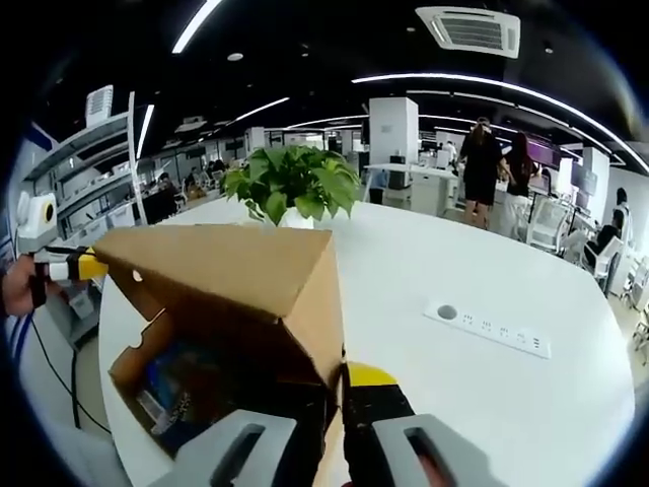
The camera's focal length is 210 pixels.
(1) In this picture, how far from the camera is point (207,128)? Tell me briefly.
Solution: Depth: 4.53 meters.
(2) Would you say point (392,96) lies more than 1.7 meters from where the camera is? Yes or no?
Solution: yes
(3) I want to know how far point (199,181) is from point (316,183). Tell me briefly.
Solution: roughly 5.54 meters
